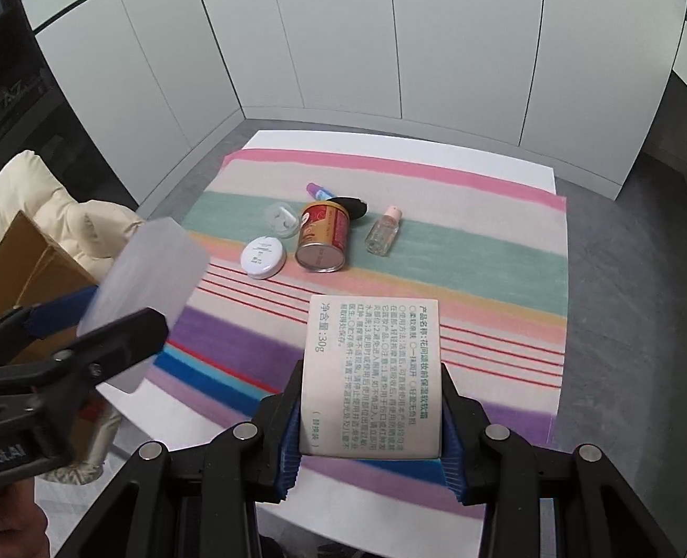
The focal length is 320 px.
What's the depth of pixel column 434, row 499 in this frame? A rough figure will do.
227 mm.
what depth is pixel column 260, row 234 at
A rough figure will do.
425 mm.
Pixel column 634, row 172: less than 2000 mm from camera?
Yes.
